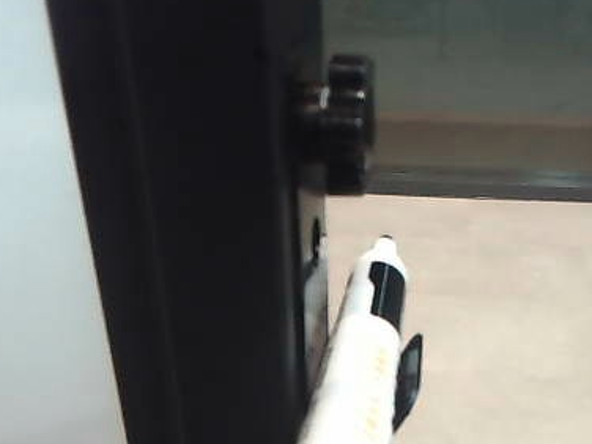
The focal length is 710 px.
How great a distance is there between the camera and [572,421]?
4.177ft

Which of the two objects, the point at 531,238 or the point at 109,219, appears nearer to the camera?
the point at 109,219

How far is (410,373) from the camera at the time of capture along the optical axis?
0.135 m

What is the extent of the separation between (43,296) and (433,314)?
5.099 feet

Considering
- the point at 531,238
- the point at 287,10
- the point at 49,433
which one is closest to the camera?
the point at 287,10

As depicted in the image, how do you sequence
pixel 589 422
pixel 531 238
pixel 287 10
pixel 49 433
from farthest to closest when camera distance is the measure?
pixel 531 238 > pixel 589 422 > pixel 49 433 > pixel 287 10

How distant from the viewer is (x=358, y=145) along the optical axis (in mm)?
106

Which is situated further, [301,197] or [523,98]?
[523,98]

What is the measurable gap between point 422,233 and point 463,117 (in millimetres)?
391

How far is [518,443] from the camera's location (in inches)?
48.50

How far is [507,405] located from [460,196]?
38.33 inches

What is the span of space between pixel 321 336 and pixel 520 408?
4.253 feet

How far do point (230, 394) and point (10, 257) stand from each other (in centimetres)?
4.5

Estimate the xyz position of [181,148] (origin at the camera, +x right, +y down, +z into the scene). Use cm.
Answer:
(-1.5, -1.0, 10.2)

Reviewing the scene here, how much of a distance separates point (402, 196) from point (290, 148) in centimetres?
215.7

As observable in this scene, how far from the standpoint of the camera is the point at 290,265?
11.1 centimetres

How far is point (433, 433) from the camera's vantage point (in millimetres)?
1270

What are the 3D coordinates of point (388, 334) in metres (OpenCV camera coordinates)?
(0.018, 0.022, 0.139)

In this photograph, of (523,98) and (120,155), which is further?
(523,98)

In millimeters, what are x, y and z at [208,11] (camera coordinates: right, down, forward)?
(-11, -26, 93)

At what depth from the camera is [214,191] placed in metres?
0.104

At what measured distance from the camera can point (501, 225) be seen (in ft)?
6.643

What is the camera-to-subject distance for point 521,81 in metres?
2.038
